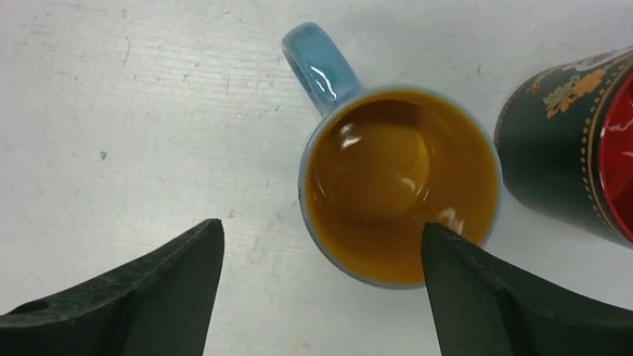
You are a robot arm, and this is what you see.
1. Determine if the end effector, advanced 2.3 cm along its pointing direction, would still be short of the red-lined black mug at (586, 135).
Yep
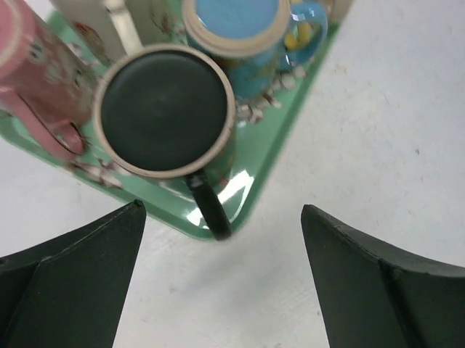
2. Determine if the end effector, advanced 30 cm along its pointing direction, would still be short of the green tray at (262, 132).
Nope
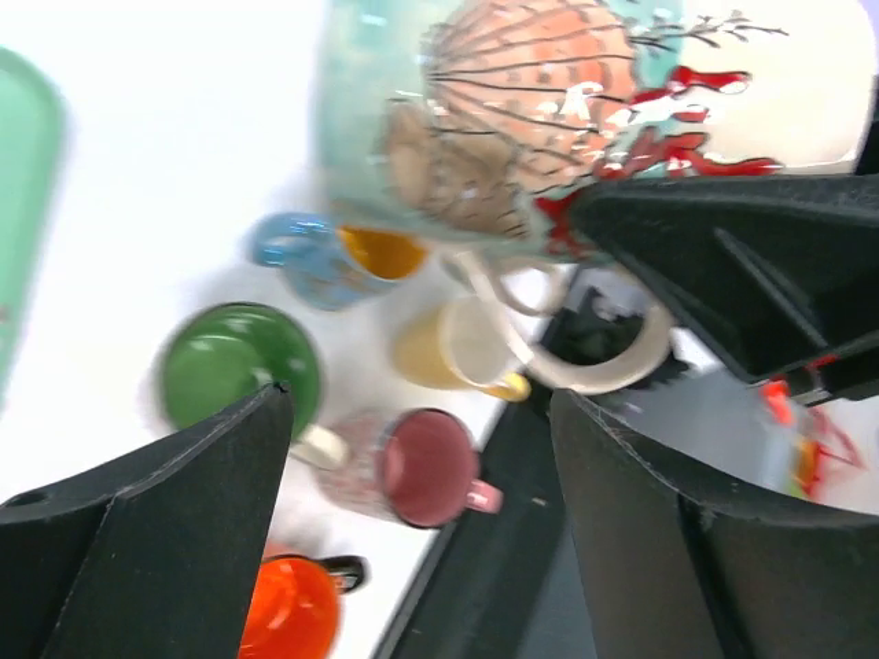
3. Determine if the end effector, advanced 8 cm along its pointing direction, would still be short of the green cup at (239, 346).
Yep
